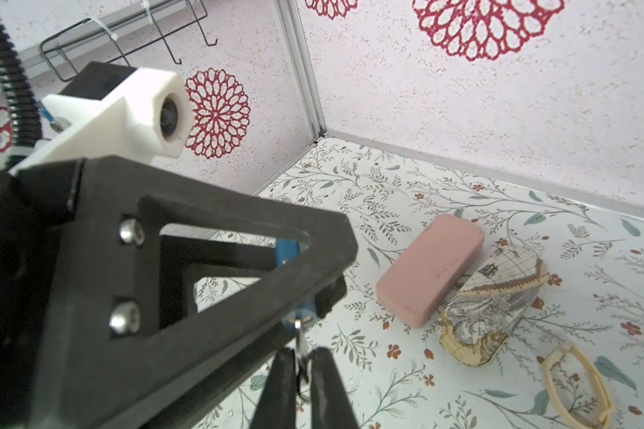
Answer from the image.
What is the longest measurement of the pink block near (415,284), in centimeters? The longest measurement of the pink block near (415,284) is around 16.5 centimeters.
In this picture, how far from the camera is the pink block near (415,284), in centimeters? The z-distance from the camera to the pink block near (415,284) is 39.8 centimeters.
